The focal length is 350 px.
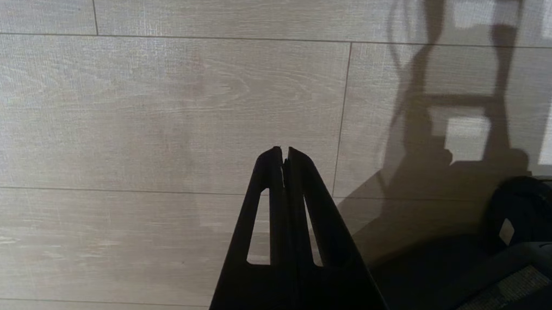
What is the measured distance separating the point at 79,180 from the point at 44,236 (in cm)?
11.5

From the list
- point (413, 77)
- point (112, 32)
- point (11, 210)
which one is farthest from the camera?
point (11, 210)

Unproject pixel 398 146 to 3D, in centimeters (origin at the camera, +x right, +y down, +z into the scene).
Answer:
(15.3, -1.0, 45.7)

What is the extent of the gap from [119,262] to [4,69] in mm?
294

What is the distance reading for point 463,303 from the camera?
306 millimetres

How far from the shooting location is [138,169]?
1.484ft

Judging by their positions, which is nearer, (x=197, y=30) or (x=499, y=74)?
(x=197, y=30)

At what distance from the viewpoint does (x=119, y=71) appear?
1.342 ft

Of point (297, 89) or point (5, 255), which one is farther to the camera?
point (5, 255)

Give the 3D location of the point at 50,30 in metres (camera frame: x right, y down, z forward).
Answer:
(-0.255, -0.142, 0.390)

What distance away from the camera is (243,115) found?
0.434 metres

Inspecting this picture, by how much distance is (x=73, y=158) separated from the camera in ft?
1.458

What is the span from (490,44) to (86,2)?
0.452 m

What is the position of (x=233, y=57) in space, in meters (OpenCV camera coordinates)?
(-0.049, -0.112, 0.410)

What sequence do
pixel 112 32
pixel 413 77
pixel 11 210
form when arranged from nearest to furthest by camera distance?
1. pixel 112 32
2. pixel 413 77
3. pixel 11 210

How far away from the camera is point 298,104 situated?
1.419 feet

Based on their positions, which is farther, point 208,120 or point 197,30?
point 208,120

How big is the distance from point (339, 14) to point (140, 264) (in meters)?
0.428

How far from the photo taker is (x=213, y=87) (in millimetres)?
421

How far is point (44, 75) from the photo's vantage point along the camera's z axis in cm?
40.7

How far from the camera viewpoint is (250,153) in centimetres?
45.1

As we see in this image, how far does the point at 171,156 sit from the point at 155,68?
11.0 centimetres

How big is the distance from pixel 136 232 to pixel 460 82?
1.507ft
